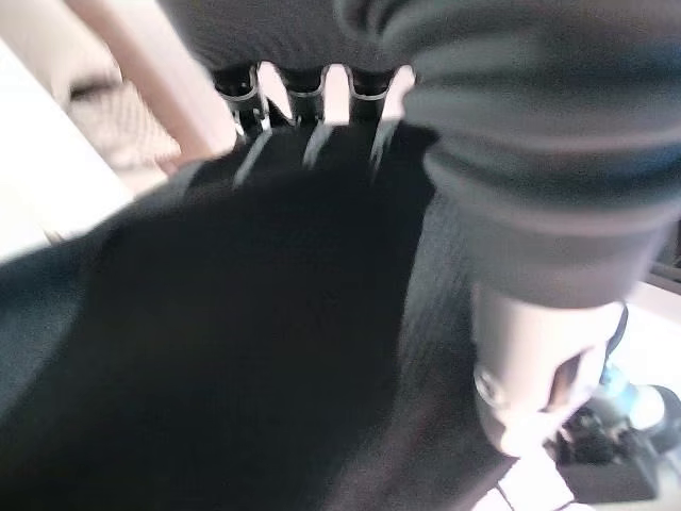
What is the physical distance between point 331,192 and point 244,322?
35mm

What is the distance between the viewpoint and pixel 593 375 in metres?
0.079

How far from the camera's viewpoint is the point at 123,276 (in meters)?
0.079

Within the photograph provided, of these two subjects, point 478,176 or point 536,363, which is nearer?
point 478,176

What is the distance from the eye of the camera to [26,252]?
0.277ft

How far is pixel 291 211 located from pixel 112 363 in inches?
2.02

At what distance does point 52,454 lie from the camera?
6.5 centimetres

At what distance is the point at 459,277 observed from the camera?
0.076 metres

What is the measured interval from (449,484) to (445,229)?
0.065 meters

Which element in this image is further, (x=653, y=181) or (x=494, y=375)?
(x=494, y=375)

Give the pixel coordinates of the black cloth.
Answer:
(235, 341)

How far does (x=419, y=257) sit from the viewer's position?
0.242 feet

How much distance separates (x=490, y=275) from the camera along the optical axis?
0.060 metres

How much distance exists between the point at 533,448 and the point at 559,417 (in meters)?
0.012

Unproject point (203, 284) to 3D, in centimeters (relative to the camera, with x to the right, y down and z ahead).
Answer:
(-3.3, 0.3, 7.6)

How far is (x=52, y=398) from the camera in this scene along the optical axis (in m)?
0.070

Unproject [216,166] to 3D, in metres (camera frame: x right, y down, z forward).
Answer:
(-0.034, -0.027, 0.085)

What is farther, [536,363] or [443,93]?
[536,363]
